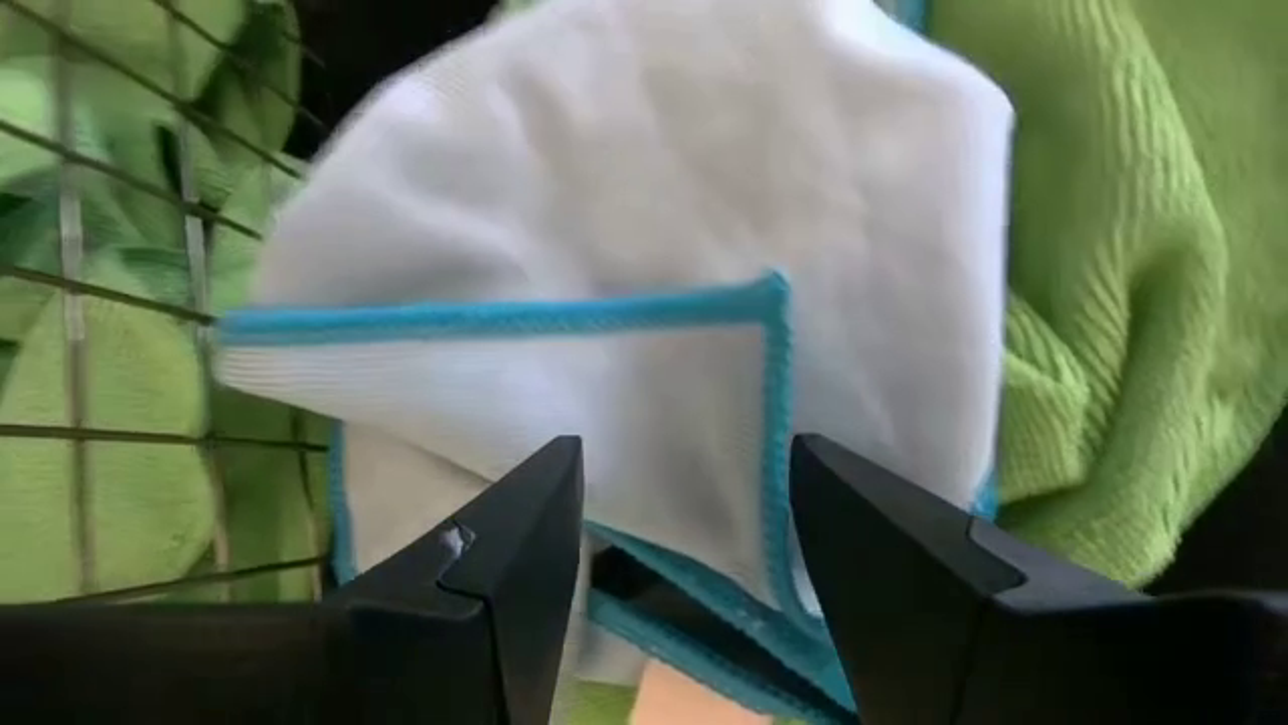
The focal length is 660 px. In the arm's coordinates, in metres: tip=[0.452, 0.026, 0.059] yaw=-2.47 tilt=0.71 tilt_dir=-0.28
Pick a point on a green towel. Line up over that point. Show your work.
Green towel: at (1142, 81)
Going straight down, the gripper lands at: (721, 475)
Gap right in the picture ≈ 0.075 m
Gap up in the picture ≈ 0.073 m
Picture right, in the arm's axes = (cos(yaw), sin(yaw)) = (cos(-2.47), sin(-2.47)) = (-0.783, -0.622)
Picture up, in the arm's axes = (-sin(yaw), cos(yaw)) = (0.622, -0.783)
Move = gap right · picture right + gap up · picture up = 0.075 · (-0.783, -0.622) + 0.073 · (0.622, -0.783) = (-0.013, -0.104) m
Goal = tip + move = (0.452, 0.026) + (-0.013, -0.104) = (0.439, -0.078) m
Length of the move = √((-0.013)² + (-0.104)²) = 0.105 m
Already lined up (within 0.02 m)? 0.105 ≥ 0.02, so no
